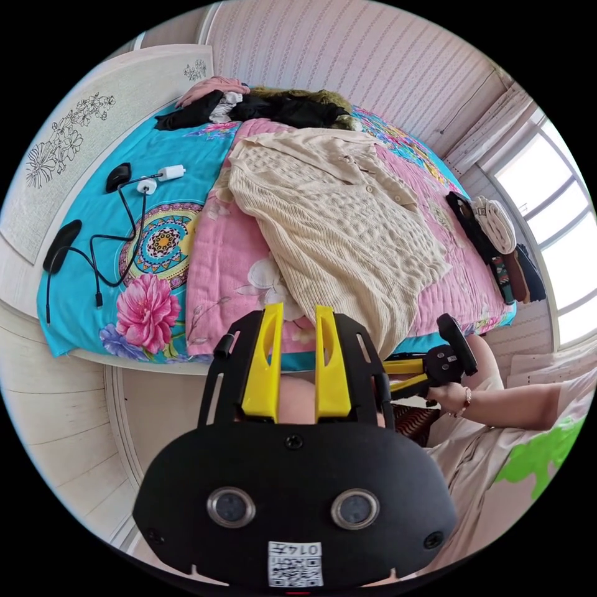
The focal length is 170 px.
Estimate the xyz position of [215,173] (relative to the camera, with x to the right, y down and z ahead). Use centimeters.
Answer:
(-20.7, -32.1, 32.6)

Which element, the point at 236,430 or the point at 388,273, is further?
the point at 388,273

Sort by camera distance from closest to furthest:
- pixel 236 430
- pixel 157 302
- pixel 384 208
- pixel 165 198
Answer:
pixel 236 430 → pixel 157 302 → pixel 165 198 → pixel 384 208

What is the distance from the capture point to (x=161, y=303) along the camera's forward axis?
222 mm

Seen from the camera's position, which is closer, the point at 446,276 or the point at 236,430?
the point at 236,430

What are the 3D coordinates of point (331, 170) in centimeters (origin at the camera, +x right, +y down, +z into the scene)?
(8.9, -37.6, 40.0)

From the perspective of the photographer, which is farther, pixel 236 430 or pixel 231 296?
pixel 231 296

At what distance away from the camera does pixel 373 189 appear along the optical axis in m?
0.398

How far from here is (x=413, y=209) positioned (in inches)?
16.89

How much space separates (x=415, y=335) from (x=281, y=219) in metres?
0.383

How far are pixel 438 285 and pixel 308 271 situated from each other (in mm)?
385

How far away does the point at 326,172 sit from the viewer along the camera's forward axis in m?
0.398

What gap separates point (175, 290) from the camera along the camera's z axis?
0.231 m

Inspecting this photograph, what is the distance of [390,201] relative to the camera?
0.414 m

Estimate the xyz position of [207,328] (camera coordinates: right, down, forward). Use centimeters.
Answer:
(-13.5, 3.5, 23.2)

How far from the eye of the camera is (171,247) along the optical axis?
24.5cm

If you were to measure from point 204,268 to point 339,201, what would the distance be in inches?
12.38

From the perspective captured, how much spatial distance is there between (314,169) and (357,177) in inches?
4.78

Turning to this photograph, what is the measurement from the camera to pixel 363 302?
29.6 cm

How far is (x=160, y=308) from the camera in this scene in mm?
220

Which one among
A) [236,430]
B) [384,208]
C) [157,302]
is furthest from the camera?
[384,208]

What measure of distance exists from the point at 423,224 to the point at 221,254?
0.574m

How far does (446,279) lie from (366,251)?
0.314 m
